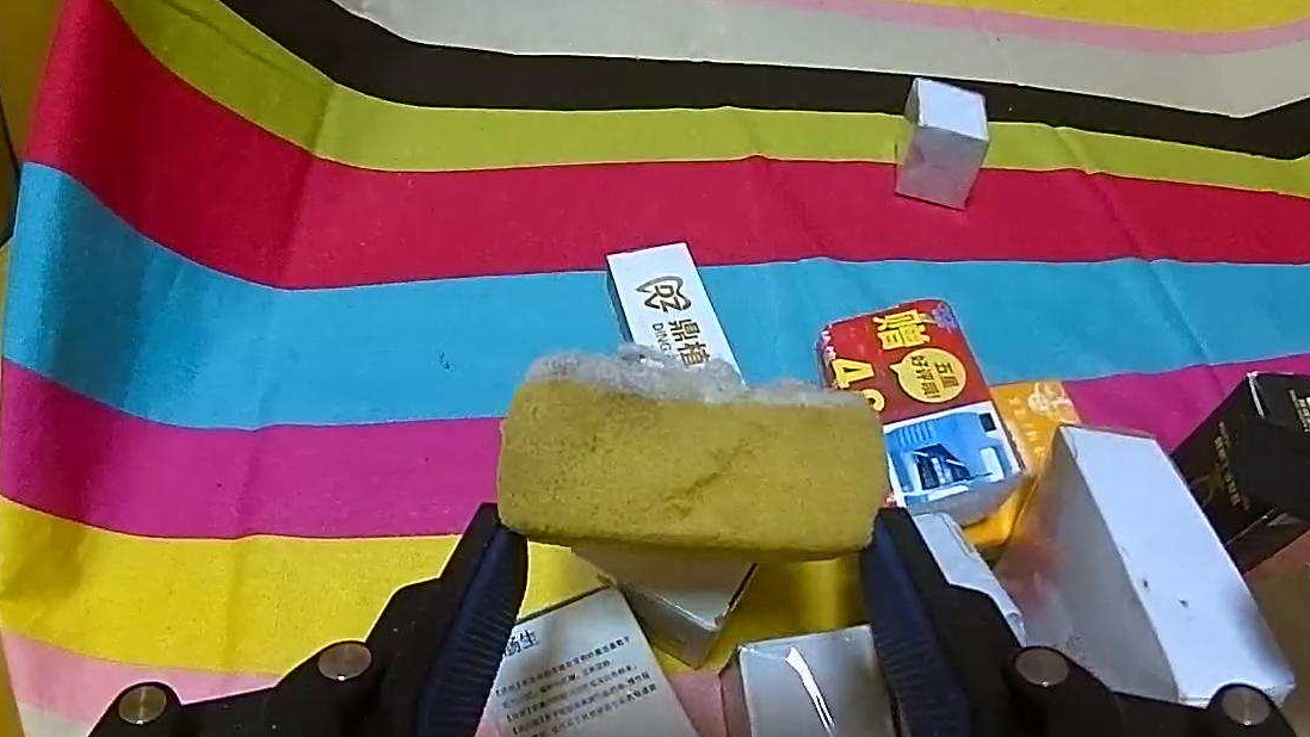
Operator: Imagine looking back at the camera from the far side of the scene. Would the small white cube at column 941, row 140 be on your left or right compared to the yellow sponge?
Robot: left
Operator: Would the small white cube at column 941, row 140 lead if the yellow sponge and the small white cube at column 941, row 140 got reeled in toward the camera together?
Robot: no
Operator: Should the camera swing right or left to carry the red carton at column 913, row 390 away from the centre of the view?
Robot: left
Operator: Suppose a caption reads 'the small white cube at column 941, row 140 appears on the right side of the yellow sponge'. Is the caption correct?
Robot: yes
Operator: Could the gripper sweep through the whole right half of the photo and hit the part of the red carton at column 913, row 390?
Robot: yes
